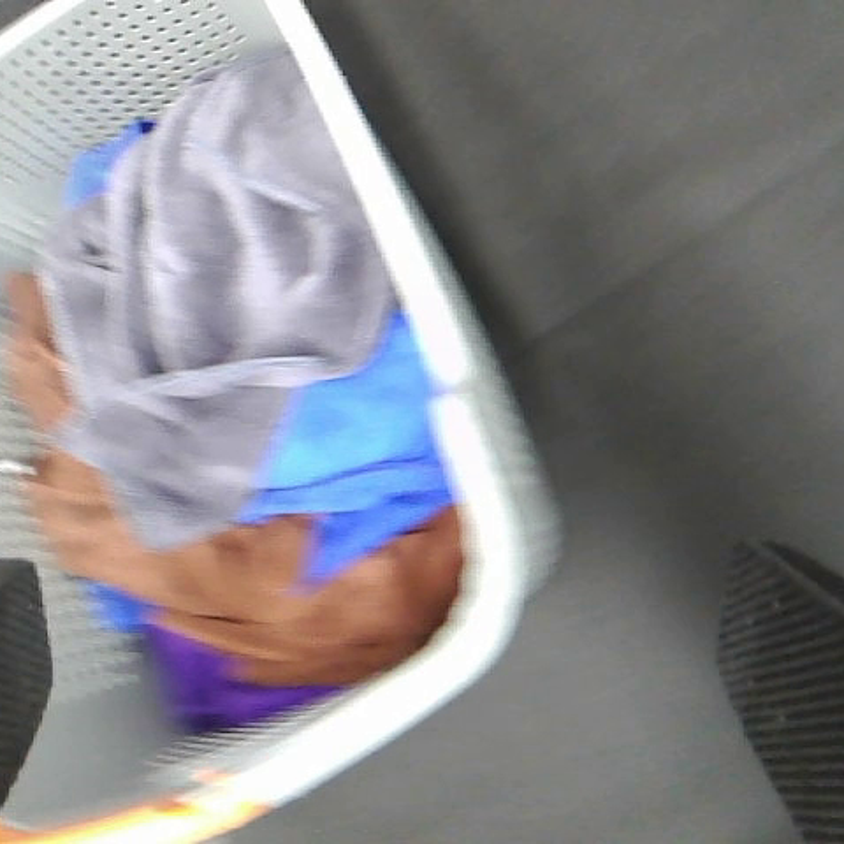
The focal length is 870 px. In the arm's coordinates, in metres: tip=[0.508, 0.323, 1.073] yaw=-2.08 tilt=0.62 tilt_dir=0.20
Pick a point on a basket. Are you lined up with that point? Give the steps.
Basket: at (496, 510)
Going straight down, the gripper lands at: (654, 511)
Offset right in the picture ≈ -0.024 m
Offset up in the picture ≈ 0.007 m
Picture right, in the arm's axes = (cos(yaw), sin(yaw)) = (cos(-2.08), sin(-2.08)) = (-0.487, -0.873)
Picture up, in the arm's axes = (-sin(yaw), cos(yaw)) = (0.873, -0.487)
Move = offset right * picture right + offset up * picture up = -0.024 * (-0.487, -0.873) + 0.007 * (0.873, -0.487) = (0.018, 0.018) m
Target = tip + move = (0.508, 0.323) + (0.018, 0.018) = (0.526, 0.341) m
Distance to move = sqrt(0.018^2 + 0.018^2) = 0.025 m
Lined up (within 0.02 m)? 0.025 >= 0.02, so no
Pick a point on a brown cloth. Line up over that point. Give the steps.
Brown cloth: at (278, 600)
Going straight down, the gripper lands at: (654, 511)
Offset right in the picture ≈ -0.164 m
Offset up in the picture ≈ -0.046 m
Picture right, in the arm's axes = (cos(yaw), sin(yaw)) = (cos(-2.08), sin(-2.08)) = (-0.487, -0.873)
Picture up, in the arm's axes = (-sin(yaw), cos(yaw)) = (0.873, -0.487)
Move = offset right * picture right + offset up * picture up = -0.164 * (-0.487, -0.873) + (-0.046) * (0.873, -0.487) = (0.040, 0.166) m
Target = tip + move = (0.508, 0.323) + (0.040, 0.166) = (0.548, 0.489) m
Distance to move = sqrt(0.040^2 + 0.166^2) = 0.171 m
Lined up already (within 0.02 m)? 0.171 >= 0.02, so no
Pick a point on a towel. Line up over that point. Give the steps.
Towel: at (197, 299)
Going straight down, the gripper lands at: (654, 511)
Offset right in the picture ≈ -0.216 m
Offset up in the picture ≈ 0.104 m
Picture right, in the arm's axes = (cos(yaw), sin(yaw)) = (cos(-2.08), sin(-2.08)) = (-0.487, -0.873)
Picture up, in the arm's axes = (-sin(yaw), cos(yaw)) = (0.873, -0.487)
Move = offset right * picture right + offset up * picture up = -0.216 * (-0.487, -0.873) + 0.104 * (0.873, -0.487) = (0.196, 0.138) m
Target = tip + move = (0.508, 0.323) + (0.196, 0.138) = (0.704, 0.461) m
Distance to move = sqrt(0.196^2 + 0.138^2) = 0.240 m
Lined up already (within 0.02 m)? 0.240 >= 0.02, so no
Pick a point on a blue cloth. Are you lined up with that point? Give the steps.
Blue cloth: at (356, 431)
Going straight down, the gripper lands at: (654, 511)
Offset right in the picture ≈ -0.134 m
Offset up in the picture ≈ 0.036 m
Picture right, in the arm's axes = (cos(yaw), sin(yaw)) = (cos(-2.08), sin(-2.08)) = (-0.487, -0.873)
Picture up, in the arm's axes = (-sin(yaw), cos(yaw)) = (0.873, -0.487)
Move = offset right * picture right + offset up * picture up = -0.134 * (-0.487, -0.873) + 0.036 * (0.873, -0.487) = (0.097, 0.099) m
Target = tip + move = (0.508, 0.323) + (0.097, 0.099) = (0.605, 0.422) m
Distance to move = sqrt(0.097^2 + 0.099^2) = 0.139 m
Lined up (within 0.02 m)? 0.139 >= 0.02, so no
